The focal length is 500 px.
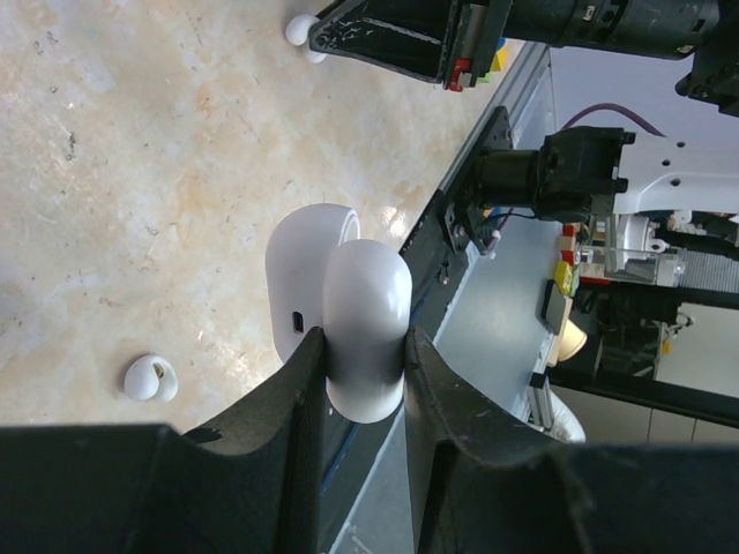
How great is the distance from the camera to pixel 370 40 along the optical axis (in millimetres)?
285

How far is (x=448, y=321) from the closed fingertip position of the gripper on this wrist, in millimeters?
409

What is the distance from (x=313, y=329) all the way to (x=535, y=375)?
2.703 feet

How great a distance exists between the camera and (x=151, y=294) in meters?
0.244

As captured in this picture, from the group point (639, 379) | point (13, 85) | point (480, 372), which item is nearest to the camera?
point (13, 85)

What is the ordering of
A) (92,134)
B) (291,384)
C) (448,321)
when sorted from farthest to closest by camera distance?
(448,321)
(92,134)
(291,384)

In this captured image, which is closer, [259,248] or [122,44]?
[122,44]

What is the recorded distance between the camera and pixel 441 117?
480 mm

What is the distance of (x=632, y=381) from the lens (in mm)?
4105

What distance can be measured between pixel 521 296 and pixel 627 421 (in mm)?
3950

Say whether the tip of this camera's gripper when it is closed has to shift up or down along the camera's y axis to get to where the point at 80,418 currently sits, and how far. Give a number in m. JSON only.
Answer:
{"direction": "down", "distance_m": 0.044}

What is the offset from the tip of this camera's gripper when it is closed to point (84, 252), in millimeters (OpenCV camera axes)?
(-123, -30, 65)

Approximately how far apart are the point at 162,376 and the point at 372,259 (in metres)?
0.174

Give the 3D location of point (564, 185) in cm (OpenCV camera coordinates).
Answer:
(18.3, -8.6, 46.9)

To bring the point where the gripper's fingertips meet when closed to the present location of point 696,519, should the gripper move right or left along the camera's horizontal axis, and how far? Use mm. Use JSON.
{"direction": "right", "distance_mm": 21}

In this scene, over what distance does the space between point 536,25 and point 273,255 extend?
0.667 feet

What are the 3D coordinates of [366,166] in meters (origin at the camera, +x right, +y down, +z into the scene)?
(-0.002, -0.085, 0.385)

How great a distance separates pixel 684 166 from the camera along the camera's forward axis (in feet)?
1.410

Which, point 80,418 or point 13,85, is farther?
point 80,418

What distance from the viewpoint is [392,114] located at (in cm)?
40.5

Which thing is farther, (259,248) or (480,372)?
(480,372)

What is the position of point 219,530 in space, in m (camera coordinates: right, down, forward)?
(-0.014, 0.024, 0.047)

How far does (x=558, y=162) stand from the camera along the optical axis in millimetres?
477

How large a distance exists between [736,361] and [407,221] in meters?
5.626

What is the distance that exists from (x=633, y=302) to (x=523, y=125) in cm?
574.6

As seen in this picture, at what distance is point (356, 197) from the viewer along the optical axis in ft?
1.244

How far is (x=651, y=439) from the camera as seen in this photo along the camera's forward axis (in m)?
4.033
